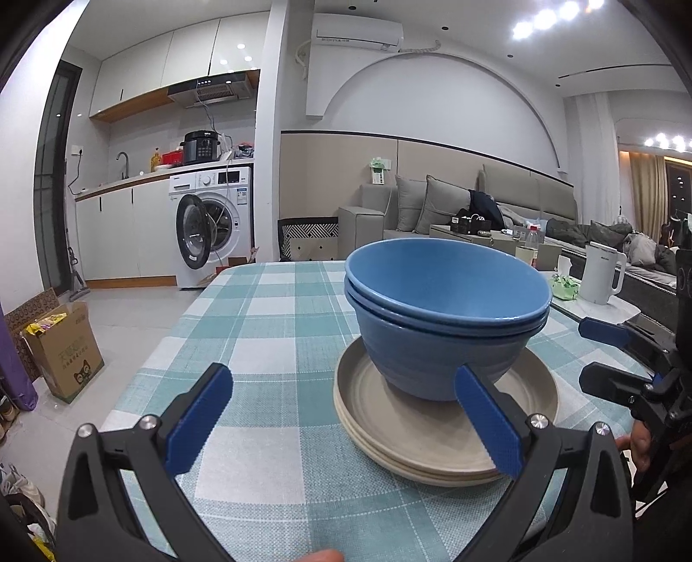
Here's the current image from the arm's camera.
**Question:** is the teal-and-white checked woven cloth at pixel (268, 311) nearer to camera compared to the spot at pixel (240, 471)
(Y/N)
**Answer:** N.

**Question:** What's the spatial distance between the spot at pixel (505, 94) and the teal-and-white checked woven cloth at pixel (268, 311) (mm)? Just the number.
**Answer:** 3451

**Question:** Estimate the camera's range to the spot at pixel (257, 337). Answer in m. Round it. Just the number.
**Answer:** 0.33

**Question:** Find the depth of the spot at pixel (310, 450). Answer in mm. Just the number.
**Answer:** 172

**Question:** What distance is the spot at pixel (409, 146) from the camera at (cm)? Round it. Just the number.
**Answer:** 216

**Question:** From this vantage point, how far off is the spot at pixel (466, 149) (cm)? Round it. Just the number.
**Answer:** 222

